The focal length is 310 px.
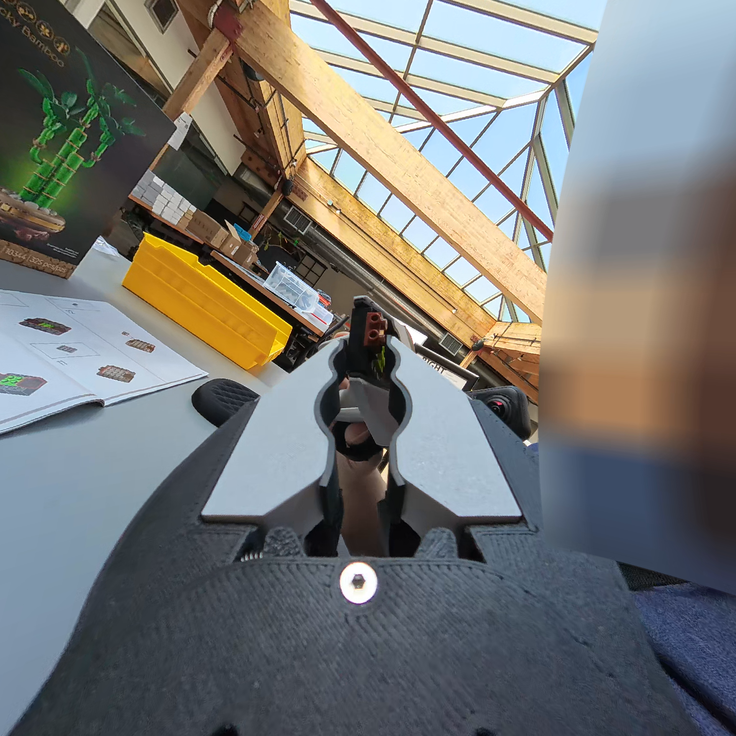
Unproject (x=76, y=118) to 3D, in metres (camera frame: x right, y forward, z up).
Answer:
(-0.319, 0.338, 0.273)

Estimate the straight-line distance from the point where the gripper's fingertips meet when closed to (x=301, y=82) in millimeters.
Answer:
5306

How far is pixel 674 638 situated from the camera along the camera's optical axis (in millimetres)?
146

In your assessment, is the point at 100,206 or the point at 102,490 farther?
the point at 100,206

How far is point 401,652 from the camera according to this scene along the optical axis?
43 millimetres

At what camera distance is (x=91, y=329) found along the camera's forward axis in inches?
14.35

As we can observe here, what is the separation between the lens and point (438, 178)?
4.36 meters

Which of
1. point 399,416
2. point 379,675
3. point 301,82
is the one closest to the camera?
point 379,675

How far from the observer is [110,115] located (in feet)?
1.17

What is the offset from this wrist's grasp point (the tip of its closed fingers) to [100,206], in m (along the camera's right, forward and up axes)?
(-0.353, 0.255, 0.199)

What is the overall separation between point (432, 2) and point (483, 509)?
21.607 feet

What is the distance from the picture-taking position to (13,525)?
159 mm

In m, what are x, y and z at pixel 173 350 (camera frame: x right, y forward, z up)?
(-0.292, 0.463, 0.027)

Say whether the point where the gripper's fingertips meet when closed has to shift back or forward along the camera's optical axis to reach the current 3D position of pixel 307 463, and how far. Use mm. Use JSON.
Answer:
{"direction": "back", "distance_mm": 78}

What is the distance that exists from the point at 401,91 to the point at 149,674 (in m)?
5.58

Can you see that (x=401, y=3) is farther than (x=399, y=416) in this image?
Yes

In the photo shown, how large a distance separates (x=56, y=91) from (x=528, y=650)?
540 millimetres

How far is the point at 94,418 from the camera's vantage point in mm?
254

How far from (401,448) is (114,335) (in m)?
0.45

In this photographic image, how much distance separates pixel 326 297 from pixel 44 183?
4.41 meters

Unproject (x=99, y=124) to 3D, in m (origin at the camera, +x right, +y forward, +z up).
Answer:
(-0.308, 0.355, 0.279)

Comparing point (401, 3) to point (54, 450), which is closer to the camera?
point (54, 450)

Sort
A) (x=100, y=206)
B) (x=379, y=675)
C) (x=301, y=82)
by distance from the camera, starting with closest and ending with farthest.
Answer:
(x=379, y=675) < (x=100, y=206) < (x=301, y=82)

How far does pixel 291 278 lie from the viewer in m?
2.06

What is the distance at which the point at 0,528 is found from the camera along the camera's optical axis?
0.15 metres

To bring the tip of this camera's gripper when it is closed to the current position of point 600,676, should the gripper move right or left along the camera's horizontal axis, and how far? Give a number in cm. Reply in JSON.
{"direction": "right", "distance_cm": 3.1}

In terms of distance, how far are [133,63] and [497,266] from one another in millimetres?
6117
